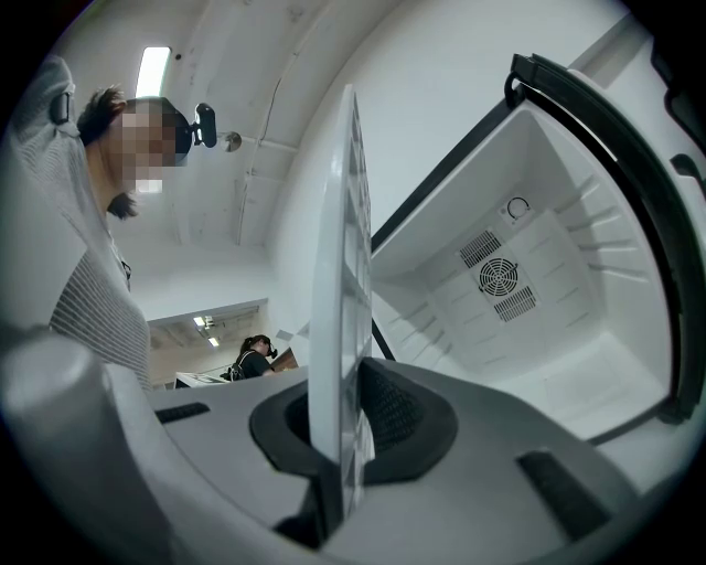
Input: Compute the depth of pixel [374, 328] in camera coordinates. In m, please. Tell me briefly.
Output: Estimated at 0.29m.
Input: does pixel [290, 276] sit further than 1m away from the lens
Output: yep
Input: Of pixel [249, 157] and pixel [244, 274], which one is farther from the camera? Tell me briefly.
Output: Looks like pixel [244, 274].
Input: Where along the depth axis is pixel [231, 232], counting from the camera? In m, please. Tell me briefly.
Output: Close to 2.32m.
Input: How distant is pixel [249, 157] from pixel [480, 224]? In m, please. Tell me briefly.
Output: Straight line: 2.34m.
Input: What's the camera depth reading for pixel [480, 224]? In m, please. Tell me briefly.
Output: It's 0.31m away.
